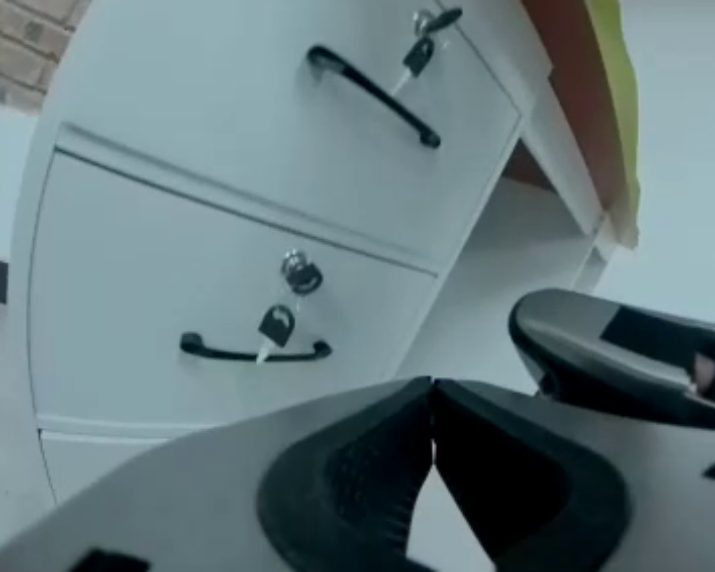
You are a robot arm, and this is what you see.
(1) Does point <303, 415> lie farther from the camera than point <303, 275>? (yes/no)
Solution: no
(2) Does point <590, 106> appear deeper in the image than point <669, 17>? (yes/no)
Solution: no
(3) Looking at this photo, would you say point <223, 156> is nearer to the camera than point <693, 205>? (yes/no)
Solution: yes
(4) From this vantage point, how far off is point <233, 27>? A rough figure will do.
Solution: 12 cm
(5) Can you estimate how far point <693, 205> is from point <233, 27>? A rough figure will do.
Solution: 149 cm
